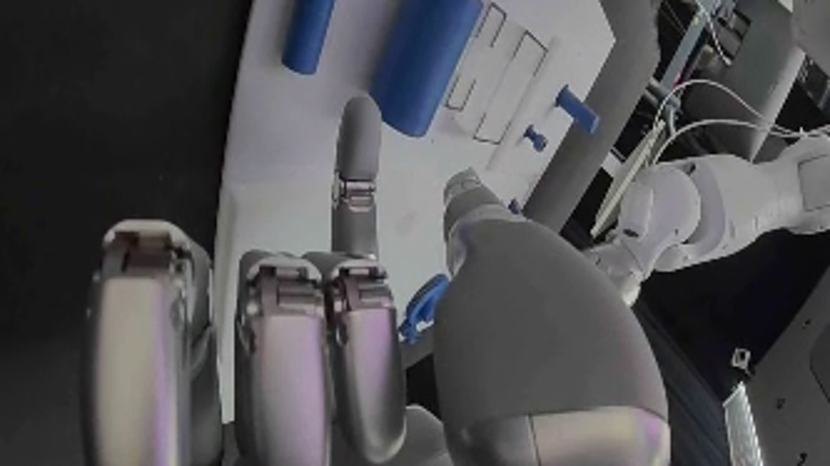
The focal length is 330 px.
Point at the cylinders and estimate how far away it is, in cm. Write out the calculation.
Location: (422, 46)
Endpoints: (390, 36), (456, 67)
Apparent size = √((456 − 390)² + (67 − 36)²) = 73 px
Physical size ≈ 3.2 cm
Depth = focal length × physical size ÷ apparent size = 330 × 3.2 ÷ 73 = 14.5 cm
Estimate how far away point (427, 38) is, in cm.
13.8
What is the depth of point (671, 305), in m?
2.277
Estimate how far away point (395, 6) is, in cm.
14.6
